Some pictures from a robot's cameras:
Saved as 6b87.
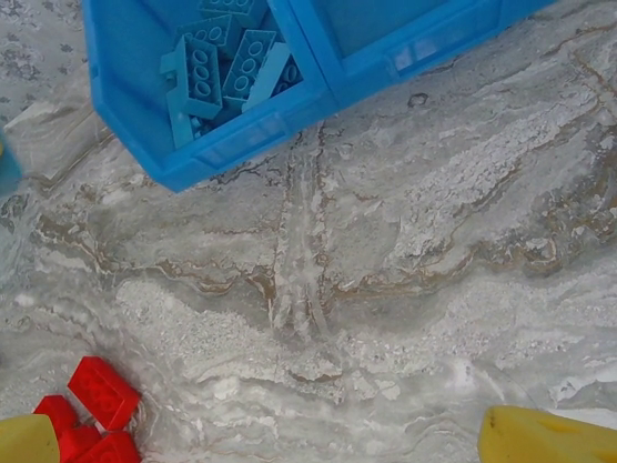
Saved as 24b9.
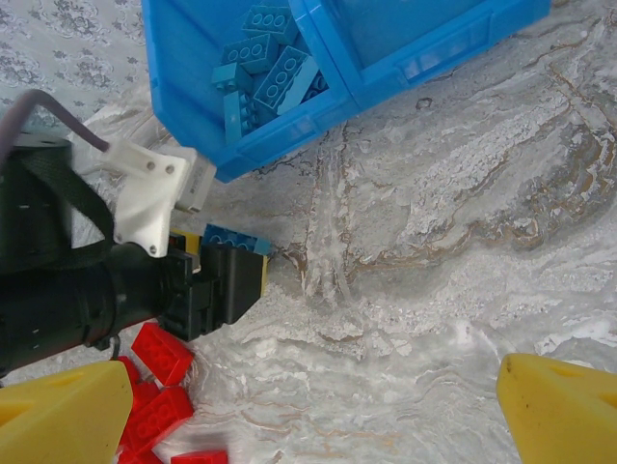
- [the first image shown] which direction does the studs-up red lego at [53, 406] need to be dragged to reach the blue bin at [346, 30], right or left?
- right
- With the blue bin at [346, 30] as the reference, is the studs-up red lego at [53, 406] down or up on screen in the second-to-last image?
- down
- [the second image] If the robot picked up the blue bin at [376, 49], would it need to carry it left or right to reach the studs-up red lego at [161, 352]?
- left
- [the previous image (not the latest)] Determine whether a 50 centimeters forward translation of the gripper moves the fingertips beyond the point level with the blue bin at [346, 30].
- yes
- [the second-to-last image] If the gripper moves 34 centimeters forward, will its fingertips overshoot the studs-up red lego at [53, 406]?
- yes
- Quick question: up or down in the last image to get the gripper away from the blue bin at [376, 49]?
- down
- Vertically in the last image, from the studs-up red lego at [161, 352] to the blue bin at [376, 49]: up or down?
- up
